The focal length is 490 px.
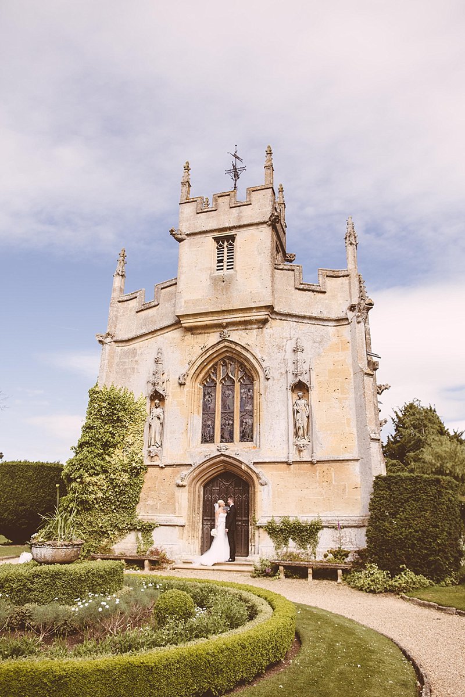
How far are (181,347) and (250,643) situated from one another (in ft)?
40.5

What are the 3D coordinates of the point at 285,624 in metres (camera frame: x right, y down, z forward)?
(0.70, 3.64, 6.48)

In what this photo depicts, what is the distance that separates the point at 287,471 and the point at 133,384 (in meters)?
6.45

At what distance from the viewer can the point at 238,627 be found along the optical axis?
6633 mm

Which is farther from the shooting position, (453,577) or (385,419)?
(385,419)

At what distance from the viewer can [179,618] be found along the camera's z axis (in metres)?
6.80

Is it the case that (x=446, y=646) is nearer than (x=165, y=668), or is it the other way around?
(x=165, y=668)

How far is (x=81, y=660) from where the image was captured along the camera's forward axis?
15.8ft

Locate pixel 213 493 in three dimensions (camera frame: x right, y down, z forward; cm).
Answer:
(-61, 473, 1593)

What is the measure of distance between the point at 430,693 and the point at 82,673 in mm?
3821

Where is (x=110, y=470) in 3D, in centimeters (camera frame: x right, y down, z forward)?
(-393, 393, 1577)

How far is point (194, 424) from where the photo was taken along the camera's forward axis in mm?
16484

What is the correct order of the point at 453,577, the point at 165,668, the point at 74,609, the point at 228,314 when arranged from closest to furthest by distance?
the point at 165,668, the point at 74,609, the point at 453,577, the point at 228,314

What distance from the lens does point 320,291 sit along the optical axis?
1645 centimetres

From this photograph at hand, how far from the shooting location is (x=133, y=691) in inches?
183

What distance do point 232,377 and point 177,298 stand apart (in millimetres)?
3448

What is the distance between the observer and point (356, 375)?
15.0 metres

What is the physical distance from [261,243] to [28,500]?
12.0 metres

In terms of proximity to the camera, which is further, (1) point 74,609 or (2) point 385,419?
(2) point 385,419

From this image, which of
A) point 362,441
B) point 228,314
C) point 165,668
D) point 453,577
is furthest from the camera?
point 228,314

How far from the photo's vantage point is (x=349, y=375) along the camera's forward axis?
15156 mm

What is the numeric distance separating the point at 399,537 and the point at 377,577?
3.61 feet

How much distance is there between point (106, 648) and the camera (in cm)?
538
